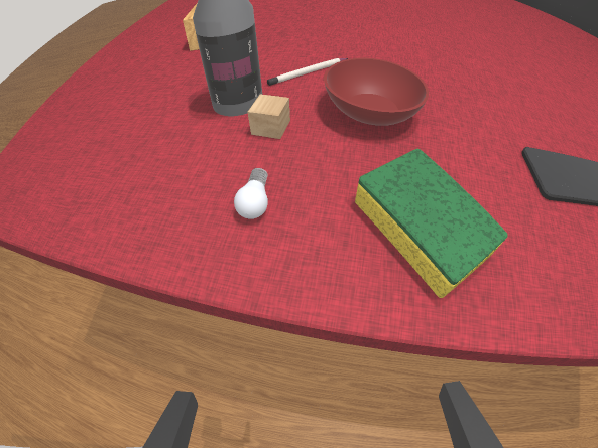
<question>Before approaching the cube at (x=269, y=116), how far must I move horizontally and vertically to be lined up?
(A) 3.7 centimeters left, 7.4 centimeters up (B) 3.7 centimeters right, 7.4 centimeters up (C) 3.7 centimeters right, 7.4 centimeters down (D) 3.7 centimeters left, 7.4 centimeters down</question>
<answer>A</answer>
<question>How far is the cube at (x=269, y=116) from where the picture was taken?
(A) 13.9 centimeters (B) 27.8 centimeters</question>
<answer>B</answer>
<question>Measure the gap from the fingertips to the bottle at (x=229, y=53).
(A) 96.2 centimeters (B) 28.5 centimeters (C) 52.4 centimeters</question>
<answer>B</answer>
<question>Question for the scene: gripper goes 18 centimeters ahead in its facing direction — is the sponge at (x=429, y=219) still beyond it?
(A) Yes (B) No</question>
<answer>B</answer>
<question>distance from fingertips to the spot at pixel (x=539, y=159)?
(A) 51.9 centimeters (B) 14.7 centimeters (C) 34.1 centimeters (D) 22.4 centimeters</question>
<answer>C</answer>
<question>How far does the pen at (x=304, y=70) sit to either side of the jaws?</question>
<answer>0.7 centimeters left.</answer>
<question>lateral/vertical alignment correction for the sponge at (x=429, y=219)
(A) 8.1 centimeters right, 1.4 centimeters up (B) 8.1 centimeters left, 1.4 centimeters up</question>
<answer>A</answer>
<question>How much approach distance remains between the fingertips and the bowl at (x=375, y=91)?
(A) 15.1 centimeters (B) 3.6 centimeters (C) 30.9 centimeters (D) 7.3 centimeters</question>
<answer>C</answer>
